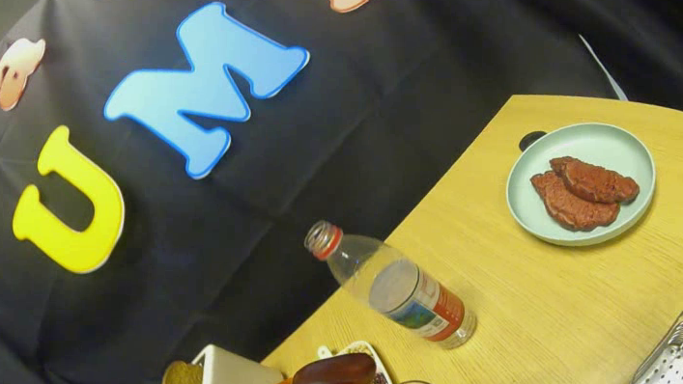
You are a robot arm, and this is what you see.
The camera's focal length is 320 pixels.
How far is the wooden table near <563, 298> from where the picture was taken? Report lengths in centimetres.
That's 24.0 cm.
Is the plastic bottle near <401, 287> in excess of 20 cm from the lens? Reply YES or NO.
YES
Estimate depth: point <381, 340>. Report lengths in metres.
Roughly 0.390 m from the viewpoint.
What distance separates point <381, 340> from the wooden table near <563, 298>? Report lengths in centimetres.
Around 26.1 cm, point to point.
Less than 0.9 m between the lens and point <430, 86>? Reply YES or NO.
YES
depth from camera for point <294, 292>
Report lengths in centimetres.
61.4 cm from the camera.
